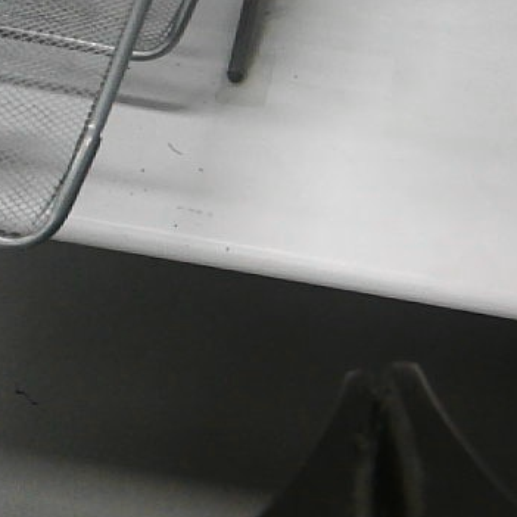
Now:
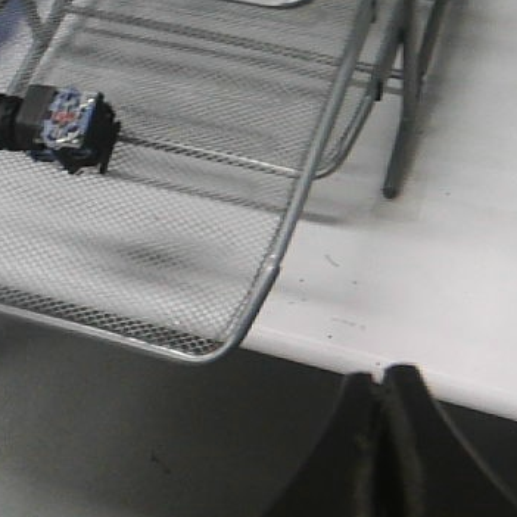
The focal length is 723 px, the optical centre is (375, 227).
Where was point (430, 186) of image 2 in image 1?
[277, 69]
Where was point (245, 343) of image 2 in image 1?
[82, 239]
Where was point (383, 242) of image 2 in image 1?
[229, 127]
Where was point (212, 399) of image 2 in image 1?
[80, 326]
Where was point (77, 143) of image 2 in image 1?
out of view
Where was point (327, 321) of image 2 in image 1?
[171, 211]
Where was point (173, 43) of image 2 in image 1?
out of view
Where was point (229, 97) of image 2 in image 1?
out of view
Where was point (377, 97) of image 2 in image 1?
out of view
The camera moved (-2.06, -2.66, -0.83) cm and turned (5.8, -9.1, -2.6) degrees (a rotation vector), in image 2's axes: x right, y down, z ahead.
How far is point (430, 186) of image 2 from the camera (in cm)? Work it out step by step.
Same point in image 1: (277, 69)
Lens distortion: small
With the camera's turn undone = (277, 69) rotated by (-5.8, 9.1, 2.6) degrees = (399, 144)
Disparity in y = 144 − 186 = -42 px
Pixels from centre = 144 − 227 = -83 px
Depth = (focal length × move down − pixels from centre × move ahead) ÷ disparity = (723 × (-2.66) − (-83) × (-0.83)) ÷ (-42) = (-1923.18 − 68.89) ÷ (-42) = -1992.07 ÷ (-42) = 47.4 cm
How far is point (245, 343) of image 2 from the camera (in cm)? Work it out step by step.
Same point in image 1: (82, 239)
Lens distortion: small
With the camera's turn undone = (82, 239) rotated by (-5.8, 9.1, 2.6) degrees = (206, 300)
Disparity in y = 300 − 343 = -43 px
Pixels from centre = 300 − 227 = 73 px
Depth = (focal length × move down − pixels from centre × move ahead) ÷ disparity = (723 × (-2.66) − 73 × (-0.83)) ÷ (-43) = (-1923.18 − (-60.59)) ÷ (-43) = -1862.59 ÷ (-43) = 43.3 cm
